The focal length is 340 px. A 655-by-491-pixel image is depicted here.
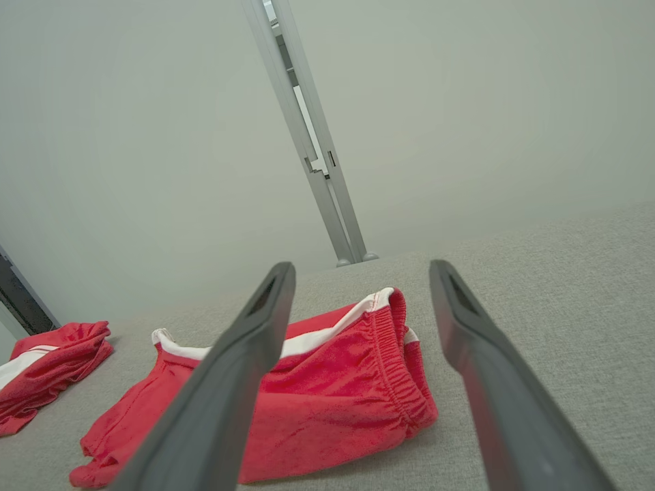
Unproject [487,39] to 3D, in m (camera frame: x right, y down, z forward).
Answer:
(0.295, -0.381, 0.593)

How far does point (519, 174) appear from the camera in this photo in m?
0.68

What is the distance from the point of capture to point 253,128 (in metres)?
0.75

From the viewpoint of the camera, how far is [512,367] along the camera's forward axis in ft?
0.23

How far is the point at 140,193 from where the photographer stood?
86.3cm

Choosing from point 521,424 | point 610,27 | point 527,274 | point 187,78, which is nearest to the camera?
point 521,424

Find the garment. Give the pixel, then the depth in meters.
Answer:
(336, 389), 0.236 meters

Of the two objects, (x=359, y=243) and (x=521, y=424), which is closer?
(x=521, y=424)

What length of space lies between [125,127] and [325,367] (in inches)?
31.52

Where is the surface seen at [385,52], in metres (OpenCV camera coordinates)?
(0.111, -0.372, 0.636)

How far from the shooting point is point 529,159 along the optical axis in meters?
0.67

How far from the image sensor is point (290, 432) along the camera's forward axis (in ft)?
0.74

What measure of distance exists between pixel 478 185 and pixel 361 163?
25.8 centimetres

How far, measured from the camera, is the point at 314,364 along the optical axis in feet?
0.87

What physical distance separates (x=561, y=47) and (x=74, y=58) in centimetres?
100.7

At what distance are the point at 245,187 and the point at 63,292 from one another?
71.9 cm

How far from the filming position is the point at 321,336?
10.96 inches

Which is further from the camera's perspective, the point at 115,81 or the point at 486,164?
the point at 115,81
